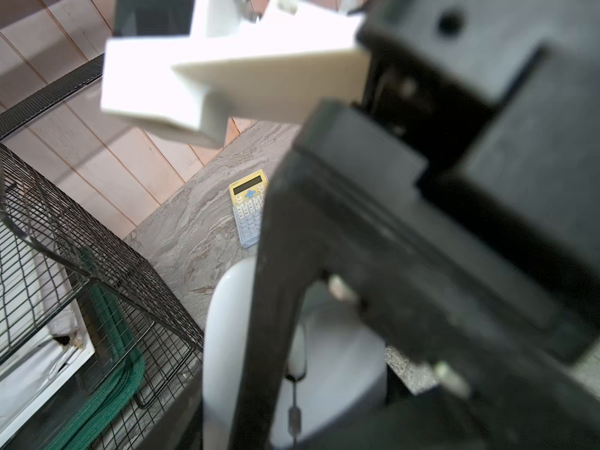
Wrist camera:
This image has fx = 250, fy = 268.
Q1. What depth would a depth sensor at the camera report for point (116, 47) (cm)?
A1. 6.8 centimetres

Q2. I'd like to know the distance between point (113, 319) and point (232, 186). (in cm)
A2. 30.1 centimetres

Q3. Could you estimate how far point (232, 186) is from the camera (cm)?
A3. 50.1 centimetres

Q4. In this picture, how far from the camera is point (226, 168) (cm)?
A4. 57.5 centimetres

Q5. Taking 4.8 centimetres as the threshold, is point (195, 18) beyond it from the camera?
A5. yes

Q6. Point (226, 168) is how far from point (116, 47) (cm)?
A6. 52.7 centimetres

